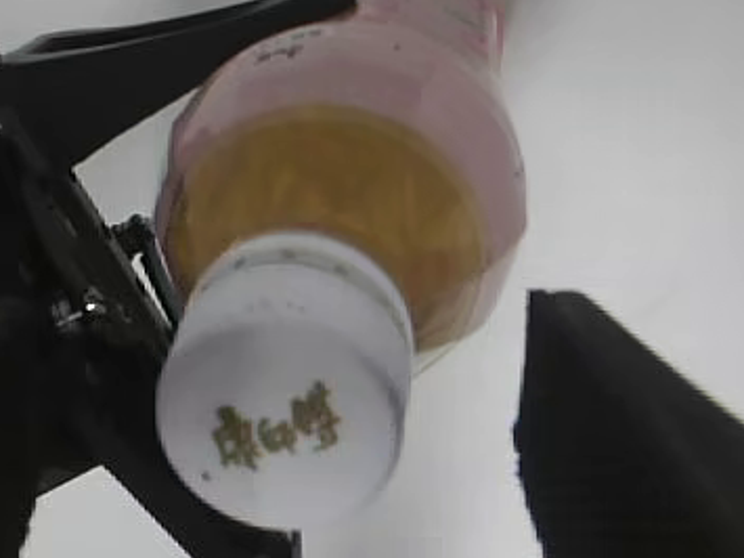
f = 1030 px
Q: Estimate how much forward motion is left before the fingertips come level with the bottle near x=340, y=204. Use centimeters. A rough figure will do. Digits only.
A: 3
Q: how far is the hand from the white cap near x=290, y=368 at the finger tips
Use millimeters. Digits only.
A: 3
